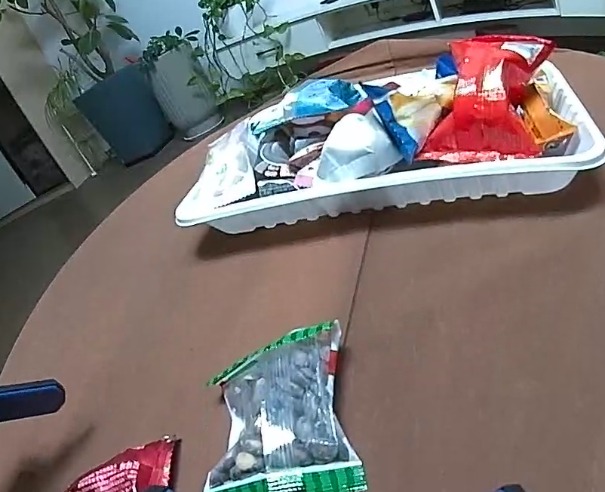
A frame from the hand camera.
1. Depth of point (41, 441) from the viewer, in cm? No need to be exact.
24 cm.
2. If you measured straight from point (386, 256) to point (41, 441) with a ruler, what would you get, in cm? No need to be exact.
24 cm.
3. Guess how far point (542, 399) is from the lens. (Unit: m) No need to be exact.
0.14 m.
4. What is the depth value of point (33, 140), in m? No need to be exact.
2.69 m.
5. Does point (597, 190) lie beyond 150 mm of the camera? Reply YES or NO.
YES.
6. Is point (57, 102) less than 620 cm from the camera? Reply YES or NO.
YES.
